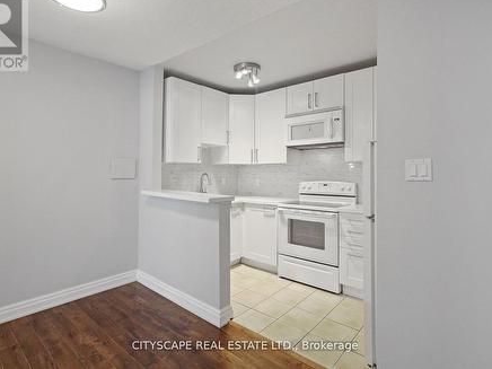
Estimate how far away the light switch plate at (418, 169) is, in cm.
135.2
